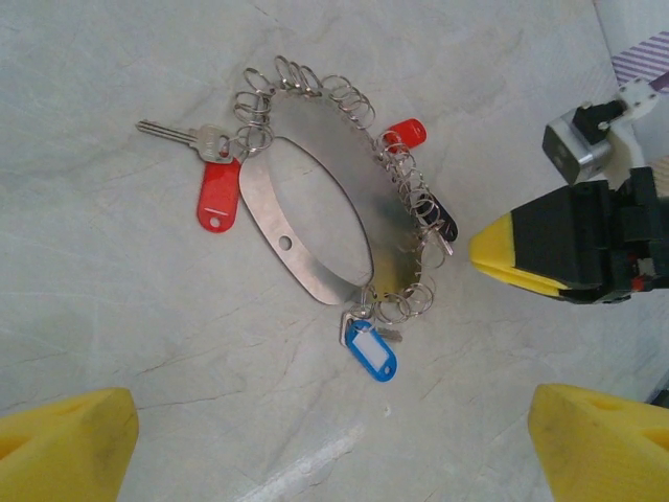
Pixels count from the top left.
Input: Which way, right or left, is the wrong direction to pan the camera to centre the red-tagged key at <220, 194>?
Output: Right
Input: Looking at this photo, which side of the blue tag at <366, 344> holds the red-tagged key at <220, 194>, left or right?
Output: Left
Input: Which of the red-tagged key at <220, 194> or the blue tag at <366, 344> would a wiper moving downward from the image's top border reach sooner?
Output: The red-tagged key
